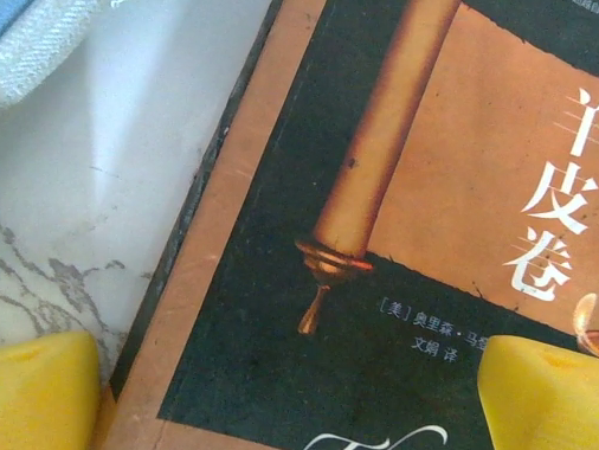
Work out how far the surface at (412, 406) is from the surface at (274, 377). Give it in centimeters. 3.2 cm.
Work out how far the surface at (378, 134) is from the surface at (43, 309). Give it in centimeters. 7.4 cm.
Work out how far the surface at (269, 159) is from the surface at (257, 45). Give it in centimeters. 2.4 cm.
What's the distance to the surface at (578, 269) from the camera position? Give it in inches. 4.4 in.
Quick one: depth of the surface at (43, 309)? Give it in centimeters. 8.7 cm.
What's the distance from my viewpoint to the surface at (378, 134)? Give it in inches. 3.8 in.
